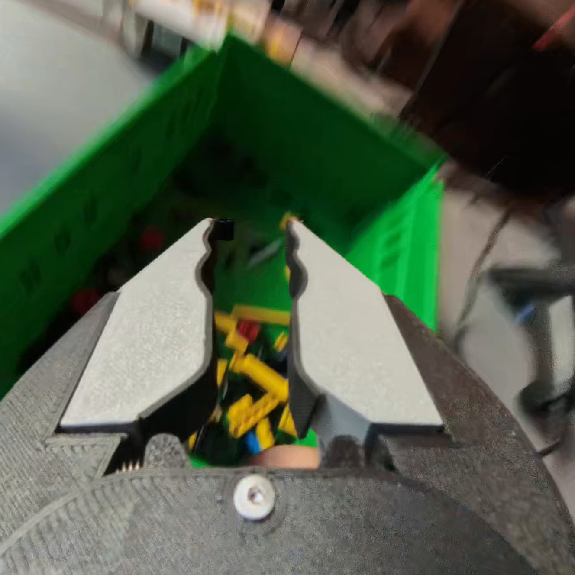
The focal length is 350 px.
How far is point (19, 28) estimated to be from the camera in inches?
10.81

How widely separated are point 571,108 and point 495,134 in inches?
34.03

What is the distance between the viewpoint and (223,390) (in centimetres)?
24.2

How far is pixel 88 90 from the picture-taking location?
28.5 cm

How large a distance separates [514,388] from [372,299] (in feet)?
1.237

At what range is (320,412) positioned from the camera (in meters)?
0.074

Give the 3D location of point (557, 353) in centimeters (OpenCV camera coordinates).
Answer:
(25.7, 6.1, 37.4)

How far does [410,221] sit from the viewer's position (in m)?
0.284

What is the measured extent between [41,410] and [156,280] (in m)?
0.042

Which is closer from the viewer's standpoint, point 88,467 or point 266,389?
point 88,467

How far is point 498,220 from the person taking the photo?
21.00 inches

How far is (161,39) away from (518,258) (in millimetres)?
521

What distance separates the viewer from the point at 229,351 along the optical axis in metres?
0.258

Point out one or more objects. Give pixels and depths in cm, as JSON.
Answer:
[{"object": "green bin", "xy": [71, 273], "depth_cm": 19.9}]

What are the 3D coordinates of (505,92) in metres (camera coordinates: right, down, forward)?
(0.591, -0.543, 0.980)

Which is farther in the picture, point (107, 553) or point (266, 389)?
point (266, 389)

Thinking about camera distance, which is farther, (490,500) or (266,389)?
(266,389)

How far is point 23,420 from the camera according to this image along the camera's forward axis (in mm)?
61
